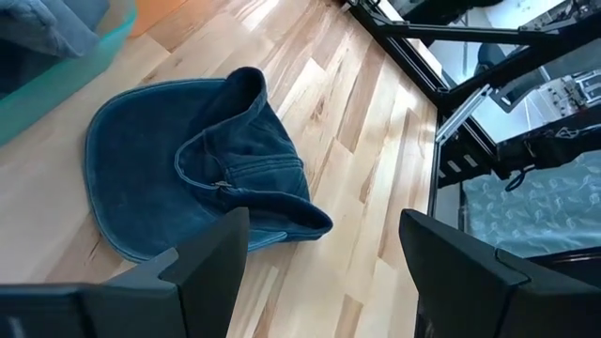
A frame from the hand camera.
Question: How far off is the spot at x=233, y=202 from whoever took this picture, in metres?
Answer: 0.280 metres.

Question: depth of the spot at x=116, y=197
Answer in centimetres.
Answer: 24.4 centimetres.

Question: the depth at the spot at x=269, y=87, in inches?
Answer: 15.8 inches.

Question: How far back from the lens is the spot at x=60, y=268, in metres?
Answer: 0.215 metres.

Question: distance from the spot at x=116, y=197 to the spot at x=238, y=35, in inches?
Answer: 10.3 inches.

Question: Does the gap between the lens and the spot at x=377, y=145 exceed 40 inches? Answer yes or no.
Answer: No.

